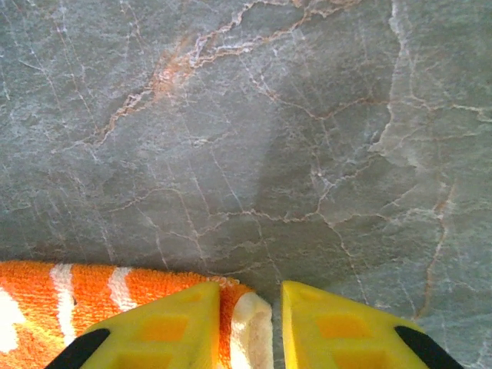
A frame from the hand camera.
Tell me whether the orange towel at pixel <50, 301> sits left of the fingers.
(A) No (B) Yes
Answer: B
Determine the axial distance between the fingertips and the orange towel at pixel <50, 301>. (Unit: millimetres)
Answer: 7 millimetres
